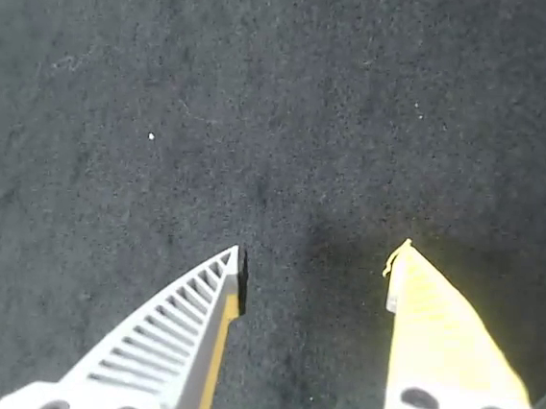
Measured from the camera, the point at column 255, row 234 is 15 cm away.
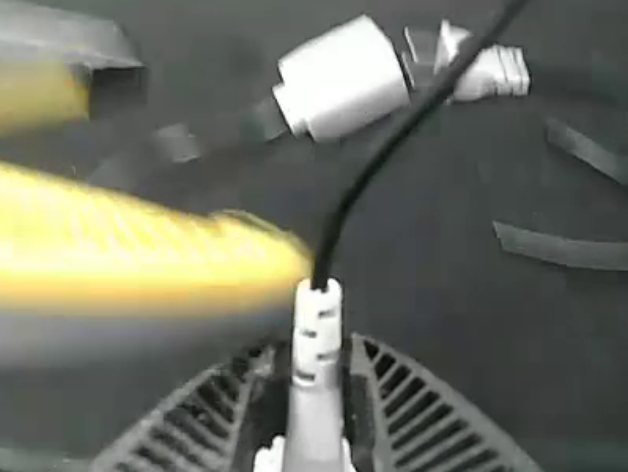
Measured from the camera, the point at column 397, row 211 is 27 cm away.
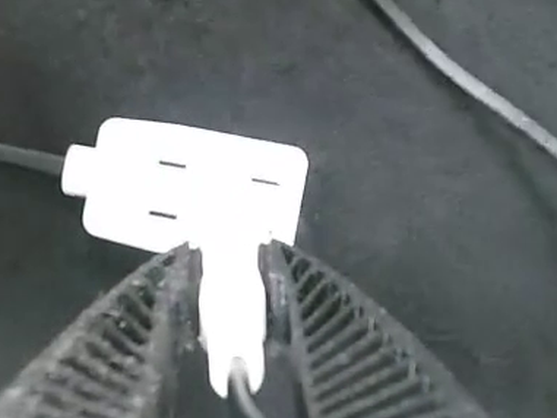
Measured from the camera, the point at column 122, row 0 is 17 cm away.
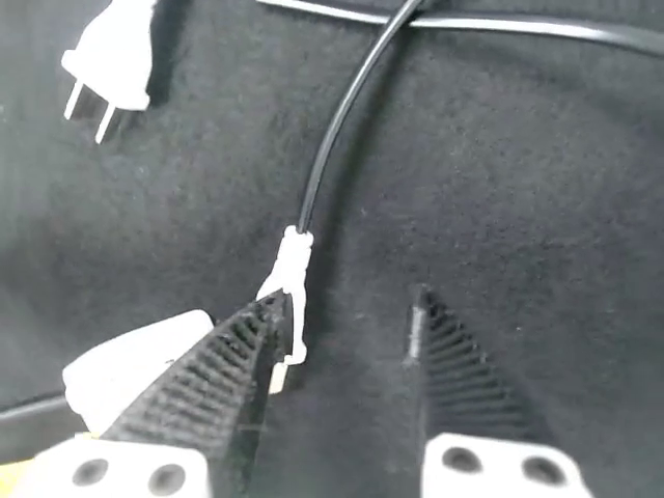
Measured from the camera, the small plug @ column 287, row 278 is 13 cm away.
